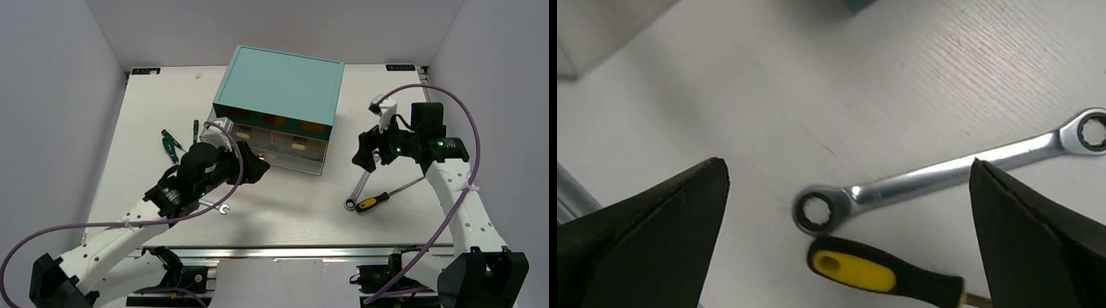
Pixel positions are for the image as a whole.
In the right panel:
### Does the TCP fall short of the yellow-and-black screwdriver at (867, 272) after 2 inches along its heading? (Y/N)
N

